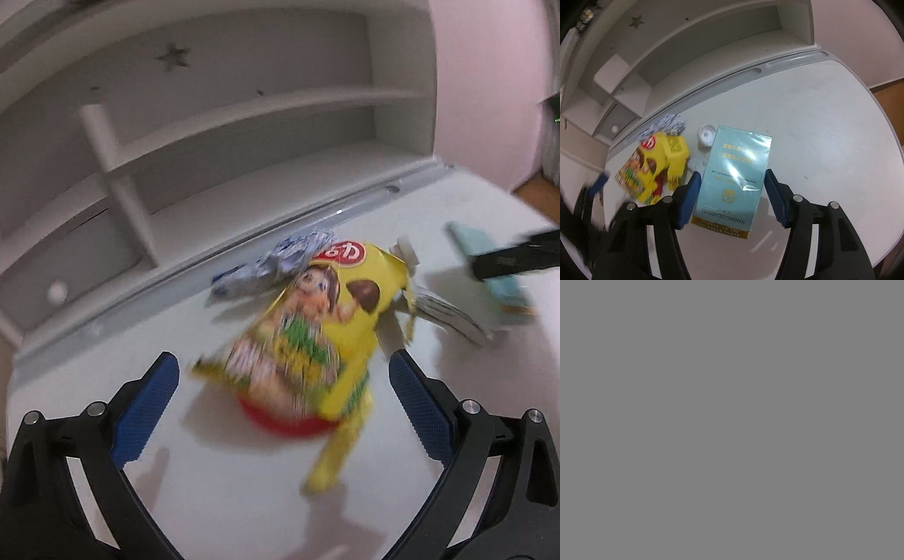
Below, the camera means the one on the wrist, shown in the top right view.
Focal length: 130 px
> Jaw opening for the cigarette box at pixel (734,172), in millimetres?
About 55 mm.
